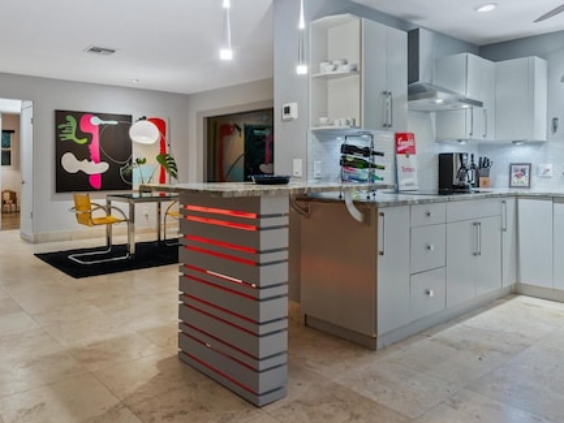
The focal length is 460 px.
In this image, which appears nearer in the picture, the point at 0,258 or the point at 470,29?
the point at 470,29

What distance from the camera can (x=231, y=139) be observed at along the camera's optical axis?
8137 millimetres

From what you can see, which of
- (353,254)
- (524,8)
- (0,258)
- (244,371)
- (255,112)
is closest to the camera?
(244,371)

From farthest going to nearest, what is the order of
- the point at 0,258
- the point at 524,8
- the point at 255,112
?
the point at 255,112 → the point at 0,258 → the point at 524,8

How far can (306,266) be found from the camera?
3278mm

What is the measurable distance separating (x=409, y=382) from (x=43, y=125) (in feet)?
21.0

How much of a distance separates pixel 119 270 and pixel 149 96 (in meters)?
3.96

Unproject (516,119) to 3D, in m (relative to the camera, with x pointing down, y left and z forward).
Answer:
(-0.92, -2.30, 4.60)

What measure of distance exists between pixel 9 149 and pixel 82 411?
9453 mm

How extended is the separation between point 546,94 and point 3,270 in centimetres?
599

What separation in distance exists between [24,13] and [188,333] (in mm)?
3268

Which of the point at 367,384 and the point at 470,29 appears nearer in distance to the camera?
the point at 367,384

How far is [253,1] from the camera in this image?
3764mm

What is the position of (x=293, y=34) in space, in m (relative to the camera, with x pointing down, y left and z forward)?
(-1.37, -0.09, 3.49)

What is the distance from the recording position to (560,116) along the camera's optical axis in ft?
15.1

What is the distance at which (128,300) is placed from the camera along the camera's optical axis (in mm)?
3976

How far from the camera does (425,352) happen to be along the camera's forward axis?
297cm

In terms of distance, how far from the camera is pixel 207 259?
2.52m

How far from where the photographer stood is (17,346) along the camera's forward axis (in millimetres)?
2919

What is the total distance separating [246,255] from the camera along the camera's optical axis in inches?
89.7

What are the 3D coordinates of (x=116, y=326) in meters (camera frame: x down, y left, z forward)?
(0.81, 1.18, 3.33)

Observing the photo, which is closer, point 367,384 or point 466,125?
point 367,384

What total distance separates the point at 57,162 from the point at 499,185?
611 cm
